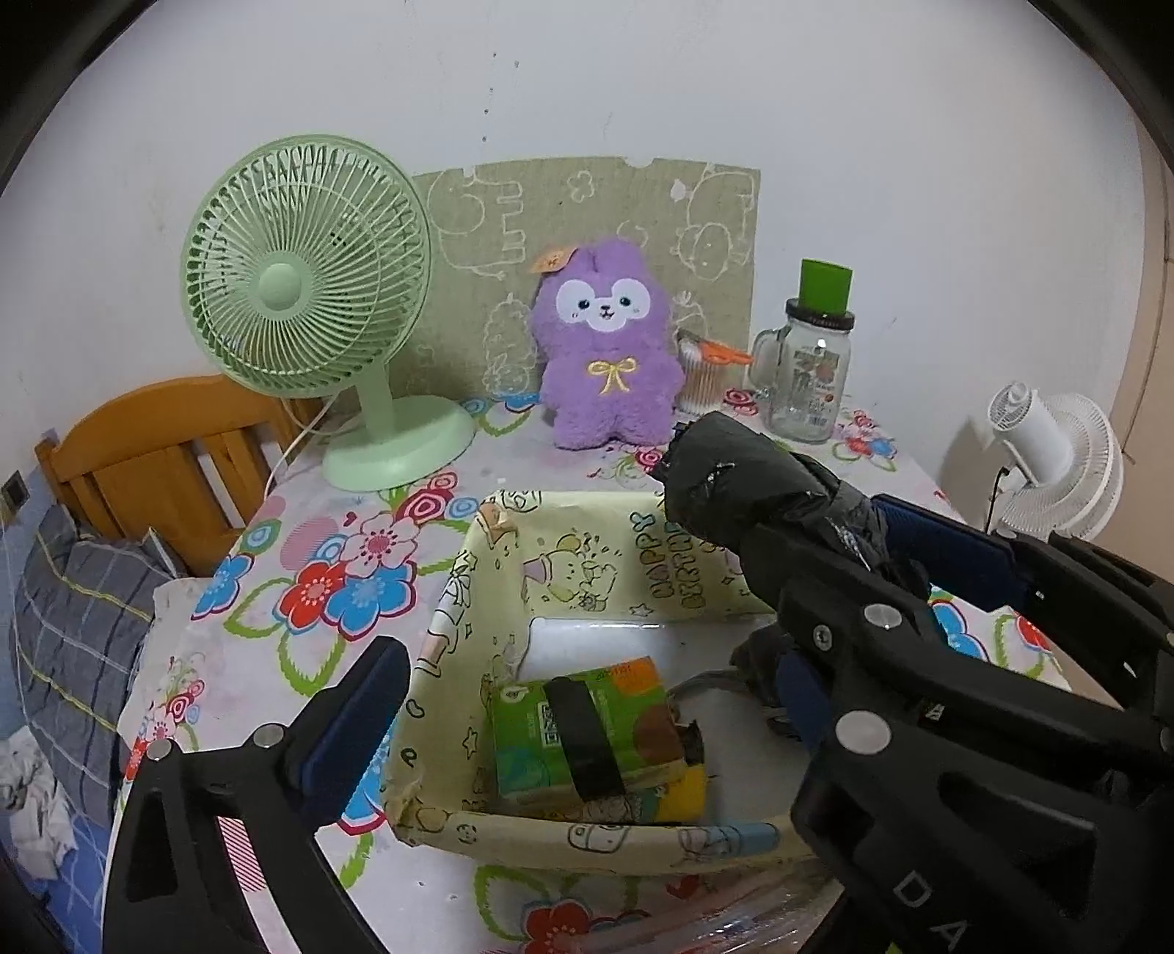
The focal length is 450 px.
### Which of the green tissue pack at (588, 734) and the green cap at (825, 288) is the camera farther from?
The green cap.

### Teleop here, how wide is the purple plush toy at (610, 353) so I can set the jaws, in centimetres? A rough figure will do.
14 cm.

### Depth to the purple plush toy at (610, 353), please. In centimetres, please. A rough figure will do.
39 cm.

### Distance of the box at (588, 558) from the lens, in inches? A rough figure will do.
9 in.

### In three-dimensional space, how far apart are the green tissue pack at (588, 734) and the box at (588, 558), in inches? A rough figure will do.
4 in.

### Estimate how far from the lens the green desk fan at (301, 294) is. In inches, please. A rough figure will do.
9 in.

